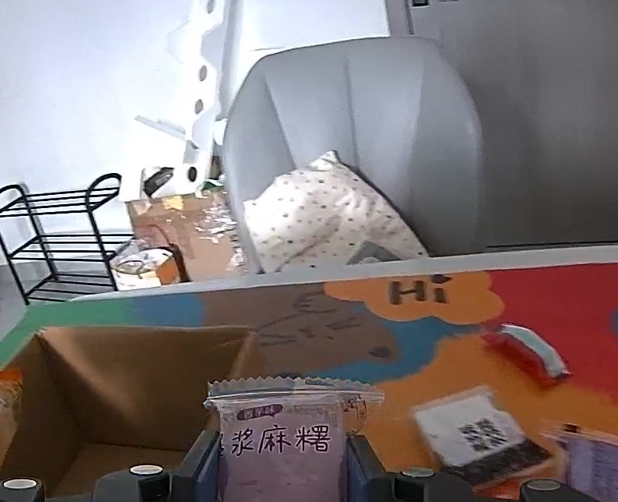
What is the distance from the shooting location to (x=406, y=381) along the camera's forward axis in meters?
0.400

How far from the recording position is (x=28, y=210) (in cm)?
226.3

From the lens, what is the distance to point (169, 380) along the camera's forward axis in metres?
0.333

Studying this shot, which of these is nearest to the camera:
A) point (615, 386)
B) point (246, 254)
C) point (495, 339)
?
point (615, 386)

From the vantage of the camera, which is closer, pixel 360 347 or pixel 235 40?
pixel 360 347

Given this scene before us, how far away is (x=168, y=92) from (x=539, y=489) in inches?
80.71

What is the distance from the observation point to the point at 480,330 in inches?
17.31

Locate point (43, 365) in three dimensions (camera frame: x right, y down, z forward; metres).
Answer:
(-0.171, 0.071, 0.342)

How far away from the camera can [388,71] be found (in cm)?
102.5

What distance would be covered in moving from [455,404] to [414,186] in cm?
73.9

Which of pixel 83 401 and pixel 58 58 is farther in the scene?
pixel 58 58

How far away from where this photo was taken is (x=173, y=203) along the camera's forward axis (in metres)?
1.825

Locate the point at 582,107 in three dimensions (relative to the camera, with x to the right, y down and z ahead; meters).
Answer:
(0.912, -0.494, 1.762)

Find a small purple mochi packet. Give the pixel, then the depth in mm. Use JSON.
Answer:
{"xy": [282, 454], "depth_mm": 127}

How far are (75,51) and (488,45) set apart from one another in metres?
1.450

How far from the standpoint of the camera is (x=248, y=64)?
1.878 m

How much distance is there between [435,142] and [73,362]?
2.595ft

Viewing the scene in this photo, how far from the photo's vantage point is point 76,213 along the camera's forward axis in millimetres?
2245
